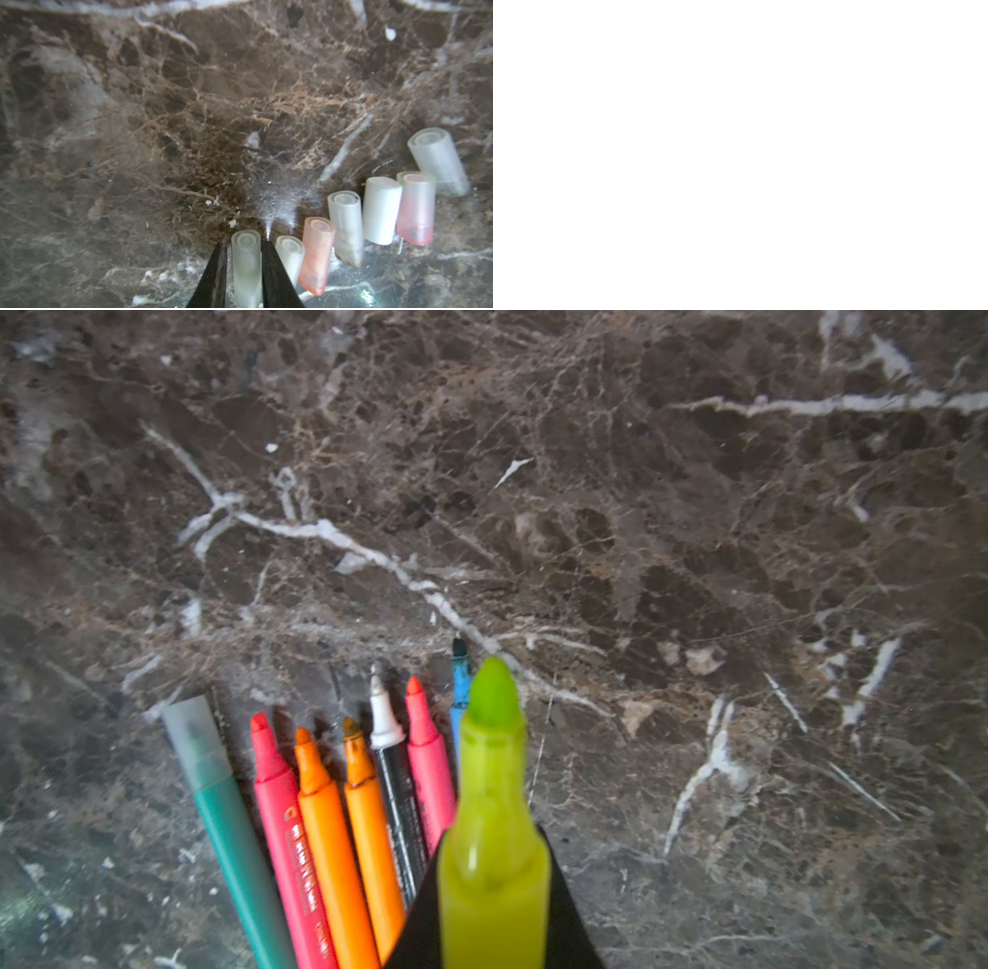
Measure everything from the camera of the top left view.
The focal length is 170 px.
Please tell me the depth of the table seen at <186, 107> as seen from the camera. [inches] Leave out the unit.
3.1
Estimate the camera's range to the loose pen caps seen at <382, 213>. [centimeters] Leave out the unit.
9.0
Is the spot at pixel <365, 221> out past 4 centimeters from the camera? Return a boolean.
True
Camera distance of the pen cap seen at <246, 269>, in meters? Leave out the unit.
0.088
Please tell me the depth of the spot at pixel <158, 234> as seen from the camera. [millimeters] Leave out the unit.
91
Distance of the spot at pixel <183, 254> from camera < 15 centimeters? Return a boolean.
True
